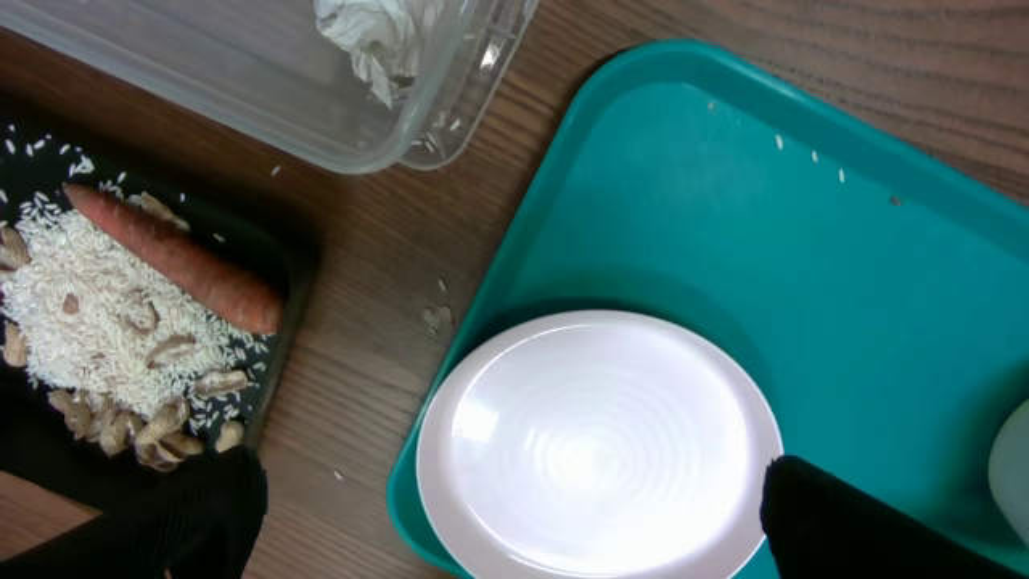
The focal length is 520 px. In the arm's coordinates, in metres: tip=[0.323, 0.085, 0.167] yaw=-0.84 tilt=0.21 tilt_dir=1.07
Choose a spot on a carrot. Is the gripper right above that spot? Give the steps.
Carrot: pixel (222, 287)
Going straight down, the gripper lands at: (539, 268)
Error right in the image ≈ -0.149 m
Error up in the image ≈ -0.006 m
Image right, in the arm's axes = (cos(yaw), sin(yaw)) = (cos(-0.84), sin(-0.84)) = (0.667, -0.745)
Image up, in the arm's axes = (-sin(yaw), cos(yaw)) = (0.745, 0.667)
Move = error right × image right + error up × image up = -0.149 × (0.667, -0.745) + (-0.006) × (0.745, 0.667) = (-0.104, 0.107) m
Target = tip + move = (0.323, 0.085) + (-0.104, 0.107) = (0.219, 0.192) m
Length of the move = √((-0.104)² + 0.107²) = 0.149 m
Lined up (within 0.02 m)? 0.149 ≥ 0.02, so no
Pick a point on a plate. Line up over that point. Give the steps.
Plate: pixel (602, 443)
Going straight down, the gripper lands at: (539, 268)
Error right in the image ≈ 0.036 m
Error up in the image ≈ -0.096 m
Image right, in the arm's axes = (cos(yaw), sin(yaw)) = (cos(-0.84), sin(-0.84)) = (0.667, -0.745)
Image up, in the arm's axes = (-sin(yaw), cos(yaw)) = (0.745, 0.667)
Move = error right × image right + error up × image up = 0.036 × (0.667, -0.745) + (-0.096) × (0.745, 0.667) = (-0.048, -0.091) m
Target = tip + move = (0.323, 0.085) + (-0.048, -0.091) = (0.275, -0.006) m
Length of the move = √((-0.048)² + (-0.091)²) = 0.103 m
Lined up already (within 0.02 m)? 0.103 ≥ 0.02, so no
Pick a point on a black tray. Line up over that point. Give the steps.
Black tray: pixel (66, 465)
Going straight down, the gripper lands at: (539, 268)
Error right in the image ≈ -0.272 m
Error up in the image ≈ -0.121 m
Image right, in the arm's axes = (cos(yaw), sin(yaw)) = (cos(-0.84), sin(-0.84)) = (0.667, -0.745)
Image up, in the arm's axes = (-sin(yaw), cos(yaw)) = (0.745, 0.667)
Move = error right × image right + error up × image up = -0.272 × (0.667, -0.745) + (-0.121) × (0.745, 0.667) = (-0.272, 0.122) m
Target = tip + move = (0.323, 0.085) + (-0.272, 0.122) = (0.051, 0.207) m
Length of the move = √((-0.272)² + 0.122²) = 0.298 m
Lined up already (within 0.02 m)? 0.298 ≥ 0.02, so no
